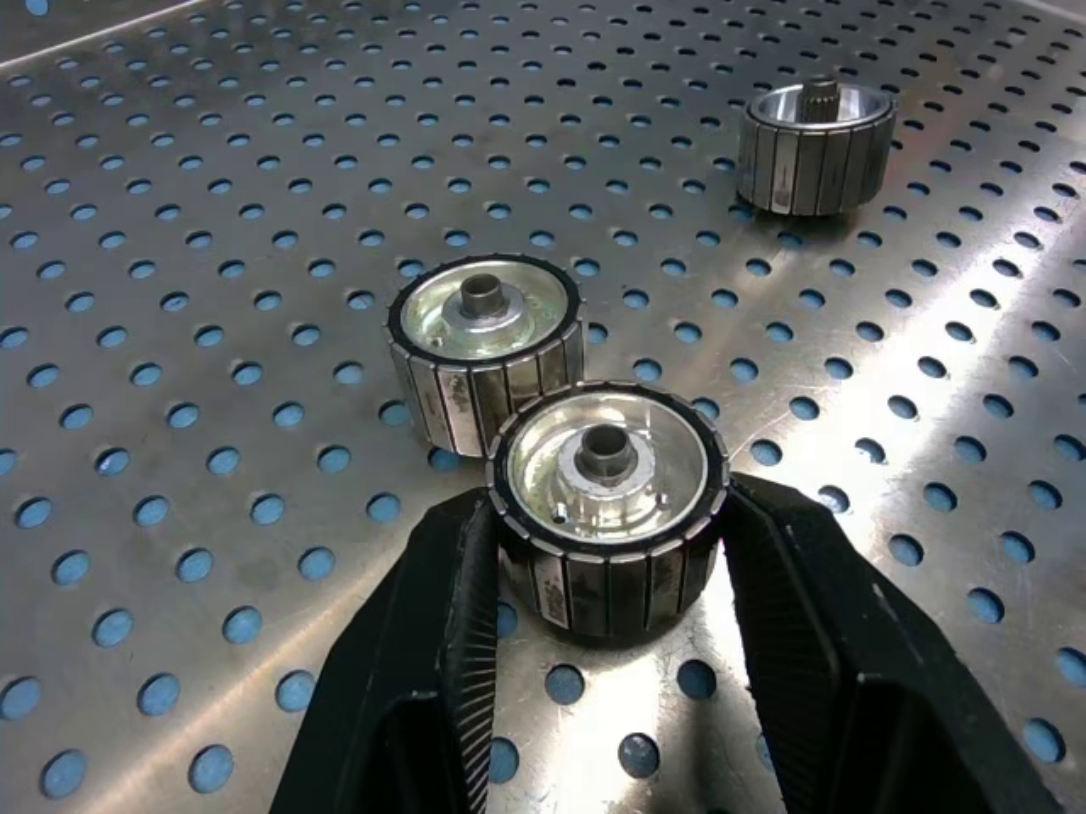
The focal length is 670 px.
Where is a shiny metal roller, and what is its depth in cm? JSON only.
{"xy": [811, 136], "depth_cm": 16.3}
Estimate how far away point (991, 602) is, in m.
0.118
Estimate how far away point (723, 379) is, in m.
0.148
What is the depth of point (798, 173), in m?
0.171
